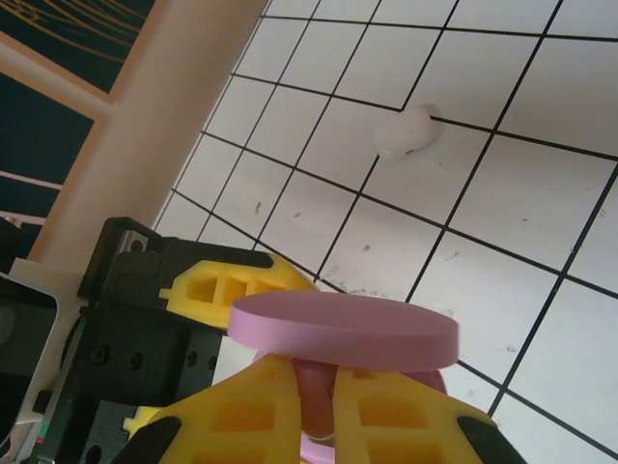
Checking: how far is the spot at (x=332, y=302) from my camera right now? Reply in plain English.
It's 4.2 in away.
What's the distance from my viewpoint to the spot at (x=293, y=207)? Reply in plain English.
Approximately 17.9 in.
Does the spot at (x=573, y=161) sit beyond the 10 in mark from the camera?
Yep
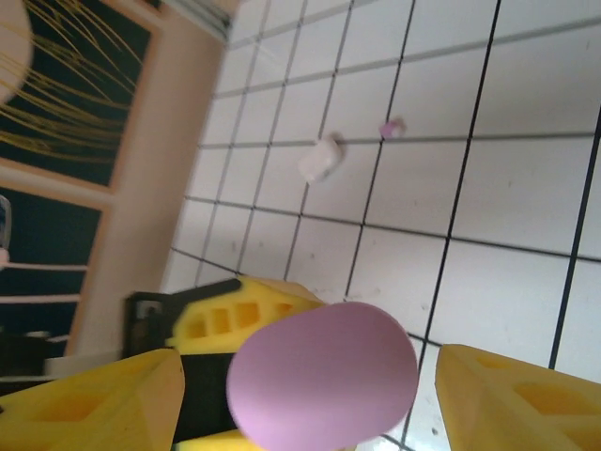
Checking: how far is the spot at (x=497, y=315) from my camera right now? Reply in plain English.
It's 12.3 in away.
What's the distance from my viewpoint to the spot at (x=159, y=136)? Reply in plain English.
Approximately 28.8 in.
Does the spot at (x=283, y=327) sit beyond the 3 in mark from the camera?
Yep
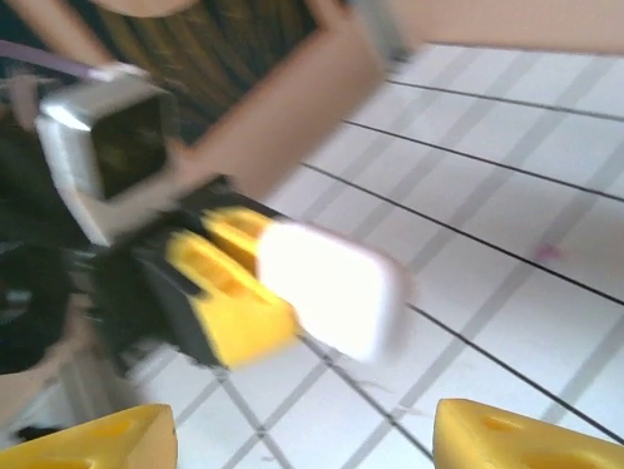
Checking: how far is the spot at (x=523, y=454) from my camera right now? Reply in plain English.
It's 2.7 in away.
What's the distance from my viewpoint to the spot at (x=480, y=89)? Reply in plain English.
Approximately 27.3 in.
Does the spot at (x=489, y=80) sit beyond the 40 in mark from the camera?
Nope
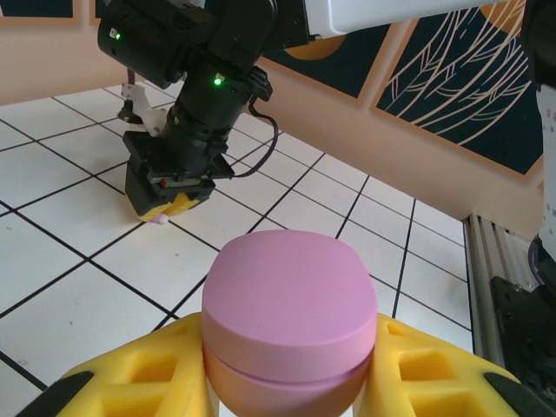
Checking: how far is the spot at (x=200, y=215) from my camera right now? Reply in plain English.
It's 17.1 in away.
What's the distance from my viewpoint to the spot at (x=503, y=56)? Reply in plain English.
Approximately 22.9 in.
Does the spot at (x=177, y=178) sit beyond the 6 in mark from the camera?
Yep
